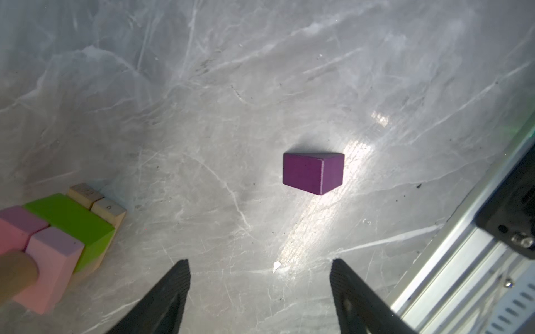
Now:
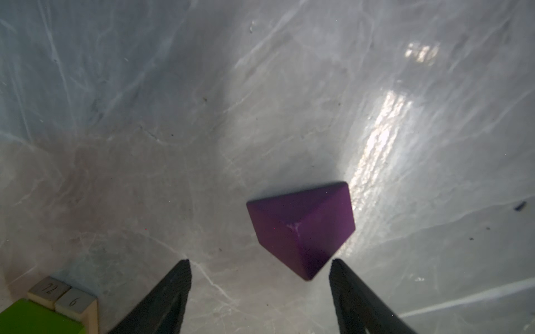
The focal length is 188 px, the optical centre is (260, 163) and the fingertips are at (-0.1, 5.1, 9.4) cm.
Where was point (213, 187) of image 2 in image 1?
[265, 138]
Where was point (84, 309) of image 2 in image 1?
[118, 214]
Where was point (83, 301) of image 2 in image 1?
[117, 208]
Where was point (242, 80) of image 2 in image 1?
[305, 81]
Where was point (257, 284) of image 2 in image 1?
[271, 214]
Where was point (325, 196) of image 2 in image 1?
[334, 156]
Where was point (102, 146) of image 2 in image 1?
[197, 90]
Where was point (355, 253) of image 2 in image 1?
[338, 200]
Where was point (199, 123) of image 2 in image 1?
[271, 96]
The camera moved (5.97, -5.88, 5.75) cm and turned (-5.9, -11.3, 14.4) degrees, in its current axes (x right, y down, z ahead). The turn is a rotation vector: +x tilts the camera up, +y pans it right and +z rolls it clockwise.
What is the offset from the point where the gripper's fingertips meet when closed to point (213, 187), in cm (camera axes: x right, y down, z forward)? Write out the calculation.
Same point in image 1: (265, 138)
Lens distortion: small
With the camera's turn undone = (265, 138) rotated by (5.9, 11.3, -14.4) degrees = (294, 112)
Parallax in x = 294 - 213 = 81 px
Pixels from centre = 294 - 260 = 34 px
Depth = (focal length * move right - pixels from centre * move ahead) / parallax = (188 * 5.97 - 34 * 5.75) / 81 = (1122.36 - 195.5) / 81 = 926.86 / 81 = 11.4 cm
Right of the camera ~ -2.9 cm
Down from the camera ~ 1.3 cm
Offset = (right, down, depth) - fingertips = (-2.9, 1.3, 11.4) - (-0.1, 5.1, 9.4) = (-2.8, -3.8, 2.0) cm
Between the fingers? no
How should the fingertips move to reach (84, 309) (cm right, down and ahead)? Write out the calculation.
Same point in image 1: (118, 214)
Lens distortion: small
With the camera's turn undone = (118, 214) rotated by (5.9, 11.3, -14.4) degrees = (184, 214)
Parallax in x = 184 - 84 = 100 px
Pixels from centre = 184 - 260 = -76 px
Depth = (focal length * move right - pixels from centre * move ahead) / parallax = (188 * 5.97 - (-76) * 5.75) / 100 = (1122.36 - (-437)) / 100 = 1559.36 / 100 = 15.6 cm
Right of the camera ~ -14.7 cm
Down from the camera ~ 11.3 cm
Offset = (right, down, depth) - fingertips = (-14.7, 11.3, 15.6) - (-0.1, 5.1, 9.4) = (-14.6, 6.2, 6.2) cm
Between the fingers? no
